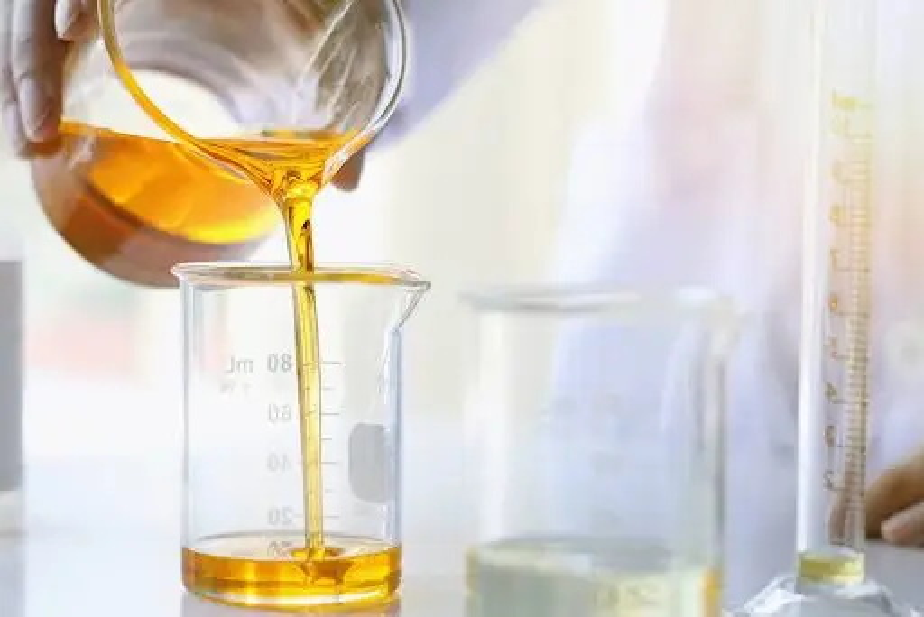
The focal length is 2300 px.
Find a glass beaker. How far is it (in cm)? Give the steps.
Pixel: (289, 448)
Edges: (289, 607), (293, 271)
Apparent size = √((293 − 289)² + (607 − 271)²) = 336 px
True size ≈ 7.2 cm
Depth = focal length × true size / apparent size = 2300 × 7.2 / 336 = 49.3 cm
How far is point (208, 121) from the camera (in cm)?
56.5
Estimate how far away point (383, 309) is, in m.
0.496
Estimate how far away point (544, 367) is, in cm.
42.1
